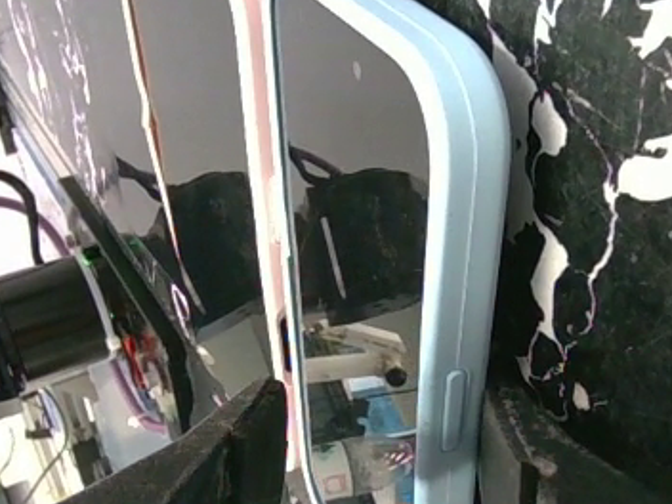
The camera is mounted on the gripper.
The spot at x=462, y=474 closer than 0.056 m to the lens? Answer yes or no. no
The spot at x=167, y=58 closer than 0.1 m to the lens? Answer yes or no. no
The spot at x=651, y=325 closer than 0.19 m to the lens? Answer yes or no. yes
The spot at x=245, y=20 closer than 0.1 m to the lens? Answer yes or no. no
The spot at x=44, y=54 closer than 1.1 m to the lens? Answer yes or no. yes
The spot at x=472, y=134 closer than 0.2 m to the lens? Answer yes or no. yes
